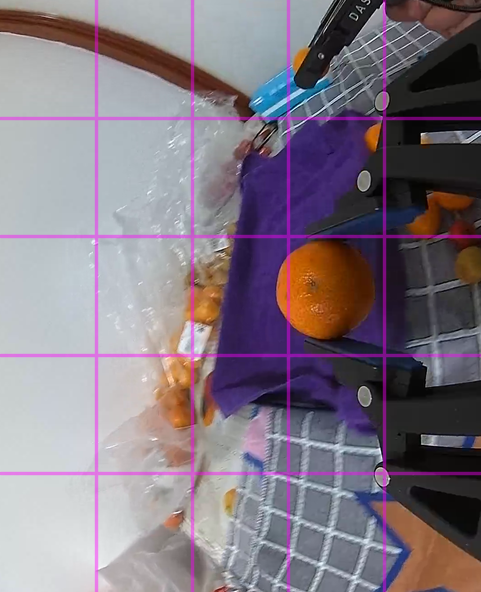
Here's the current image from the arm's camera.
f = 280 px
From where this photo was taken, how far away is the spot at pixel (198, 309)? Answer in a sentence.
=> I'd estimate 41.0 centimeters.
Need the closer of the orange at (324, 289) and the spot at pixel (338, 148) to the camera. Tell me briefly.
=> Closer: the orange at (324, 289)
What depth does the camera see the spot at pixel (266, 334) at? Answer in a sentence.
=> Its depth is about 31.6 centimeters.
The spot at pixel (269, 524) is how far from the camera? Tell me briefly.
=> 21.3 centimeters from the camera.
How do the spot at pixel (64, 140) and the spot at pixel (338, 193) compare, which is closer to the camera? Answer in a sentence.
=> The nearer one is the spot at pixel (338, 193).
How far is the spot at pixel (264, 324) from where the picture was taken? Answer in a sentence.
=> The depth is 32.4 centimeters.
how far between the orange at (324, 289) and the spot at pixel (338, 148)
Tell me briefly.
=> ~28.7 centimeters
